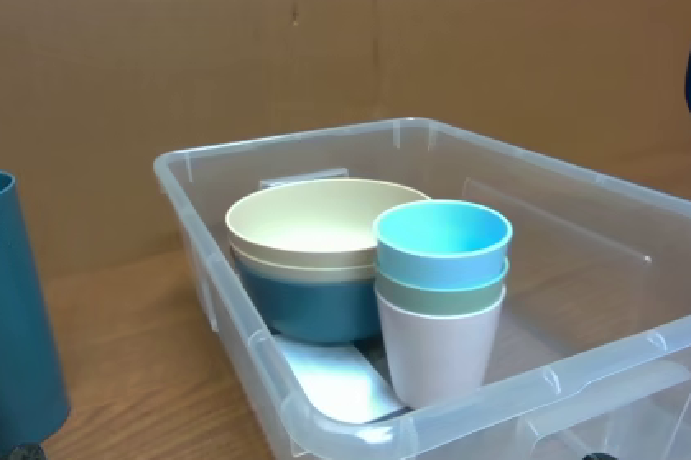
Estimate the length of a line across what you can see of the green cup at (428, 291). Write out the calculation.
Actual span ≈ 6.7 cm
Edge pixels: (383, 296), (504, 285)
Apparent span = √((504 - 383)² + (296 - 285)²) = 121 px
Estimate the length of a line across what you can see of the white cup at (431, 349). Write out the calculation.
Actual span ≈ 6.2 cm
Edge pixels: (387, 351), (491, 347)
Apparent span = √((491 - 387)² + (351 - 347)²) = 104 px
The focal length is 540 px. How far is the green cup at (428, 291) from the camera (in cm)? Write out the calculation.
Depth = focal length · actual span / apparent span = 540 · 6.7 / 121 = 29.9 cm
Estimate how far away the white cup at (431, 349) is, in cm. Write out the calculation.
Depth = focal length · actual span / apparent span = 540 · 6.2 / 104 = 32.2 cm
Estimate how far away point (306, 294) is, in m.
0.375
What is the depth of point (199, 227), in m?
0.315
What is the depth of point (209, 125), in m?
0.576
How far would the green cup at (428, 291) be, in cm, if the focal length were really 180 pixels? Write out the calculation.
Depth = focal length · actual span / apparent span = 180 · 6.7 / 121 = 10.0 cm
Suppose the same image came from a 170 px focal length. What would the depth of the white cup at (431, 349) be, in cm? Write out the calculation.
Depth = focal length · actual span / apparent span = 170 · 6.2 / 104 = 10.1 cm
